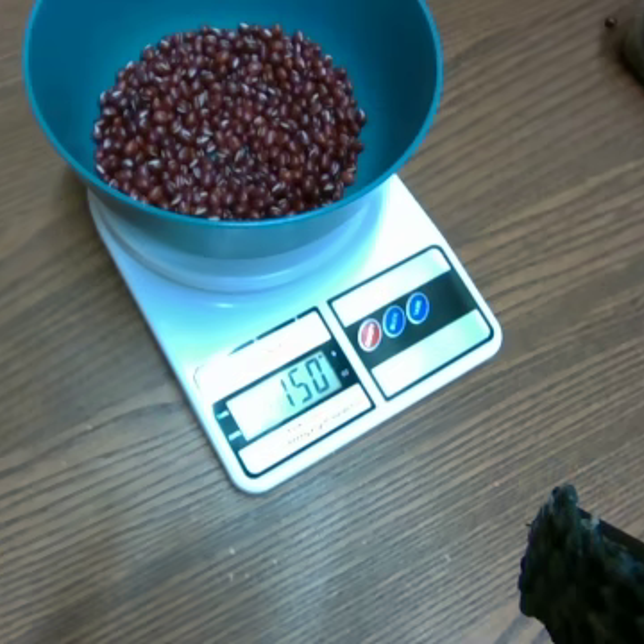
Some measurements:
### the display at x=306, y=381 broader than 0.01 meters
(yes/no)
Yes.

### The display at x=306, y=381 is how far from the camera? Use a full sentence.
Along the camera's viewing axis, the display at x=306, y=381 is 0.269 meters out.

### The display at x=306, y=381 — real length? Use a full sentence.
In real life, the display at x=306, y=381 is about 0.051 meters long.

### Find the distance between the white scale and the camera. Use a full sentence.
From the lens, the white scale is about 0.275 meters away.

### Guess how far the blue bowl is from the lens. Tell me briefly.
The scene depth at the blue bowl is 0.259 meters.

